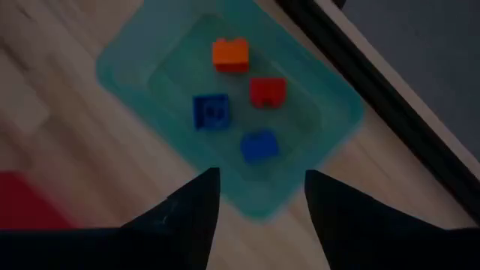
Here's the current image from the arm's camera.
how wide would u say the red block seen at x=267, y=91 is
3.3 centimetres
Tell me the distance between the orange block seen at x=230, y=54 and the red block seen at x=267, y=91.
4.7 centimetres
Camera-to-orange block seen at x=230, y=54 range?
21.8 centimetres
